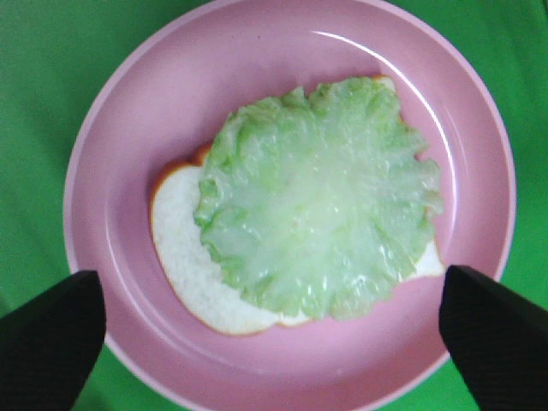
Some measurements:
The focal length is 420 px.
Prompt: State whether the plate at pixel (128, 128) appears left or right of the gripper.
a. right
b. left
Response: b.

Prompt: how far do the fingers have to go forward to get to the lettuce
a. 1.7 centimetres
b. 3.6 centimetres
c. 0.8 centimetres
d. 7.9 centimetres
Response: d.

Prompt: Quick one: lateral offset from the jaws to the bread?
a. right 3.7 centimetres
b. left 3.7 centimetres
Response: b.

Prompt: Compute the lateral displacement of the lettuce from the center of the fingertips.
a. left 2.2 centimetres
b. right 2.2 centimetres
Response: b.

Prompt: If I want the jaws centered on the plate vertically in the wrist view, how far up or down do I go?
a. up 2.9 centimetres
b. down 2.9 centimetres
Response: a.

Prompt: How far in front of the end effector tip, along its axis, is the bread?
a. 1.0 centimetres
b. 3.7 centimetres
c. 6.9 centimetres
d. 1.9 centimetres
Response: c.

